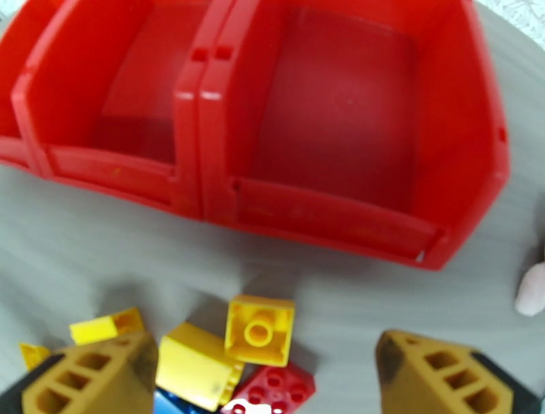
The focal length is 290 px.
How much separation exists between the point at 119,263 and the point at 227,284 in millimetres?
73

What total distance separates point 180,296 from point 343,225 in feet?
0.337

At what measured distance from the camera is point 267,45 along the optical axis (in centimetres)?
12.4

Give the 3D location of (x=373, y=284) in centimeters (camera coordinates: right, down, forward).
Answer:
(5.9, 4.3, 15.1)

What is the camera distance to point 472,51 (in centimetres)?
9.0

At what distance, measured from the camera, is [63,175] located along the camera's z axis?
135 millimetres

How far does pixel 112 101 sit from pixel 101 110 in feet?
0.035

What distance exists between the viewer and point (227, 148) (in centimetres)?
10.2

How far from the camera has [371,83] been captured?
0.162 metres

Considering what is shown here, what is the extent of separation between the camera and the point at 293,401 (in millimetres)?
126

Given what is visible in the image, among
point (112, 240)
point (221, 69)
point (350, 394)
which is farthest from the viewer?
point (112, 240)

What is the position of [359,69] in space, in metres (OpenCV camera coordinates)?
(0.059, -0.091, 0.164)

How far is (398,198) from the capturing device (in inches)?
6.05

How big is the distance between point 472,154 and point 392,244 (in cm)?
5.6

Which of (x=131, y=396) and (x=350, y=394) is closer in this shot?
(x=131, y=396)

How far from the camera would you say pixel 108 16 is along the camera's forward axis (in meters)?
0.136

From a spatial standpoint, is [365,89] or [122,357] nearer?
[122,357]

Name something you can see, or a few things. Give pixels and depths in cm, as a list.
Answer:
- bins (334, 228): 11.9 cm
